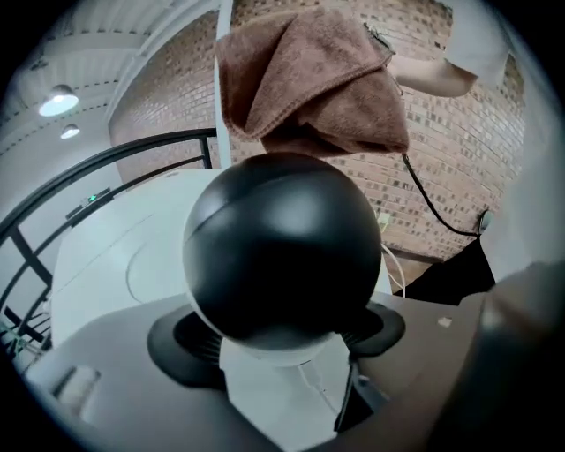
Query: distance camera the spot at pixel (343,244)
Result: Around 7.0 cm.
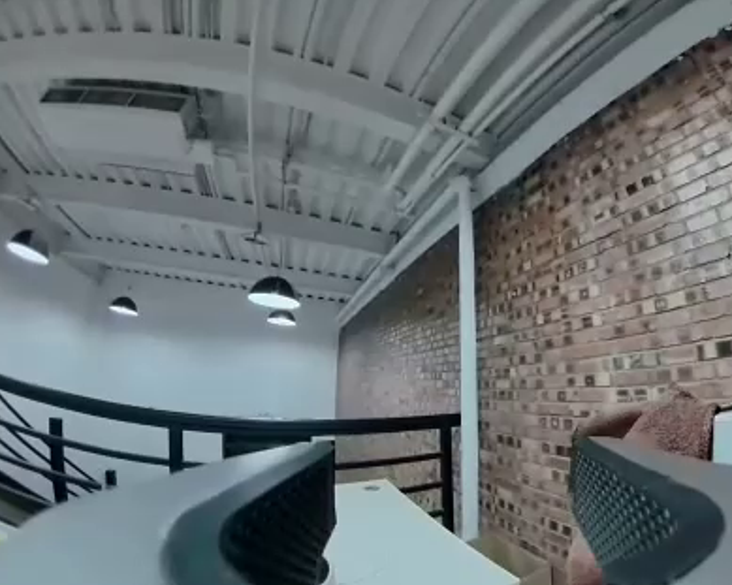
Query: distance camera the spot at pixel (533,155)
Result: Around 134.6 cm.
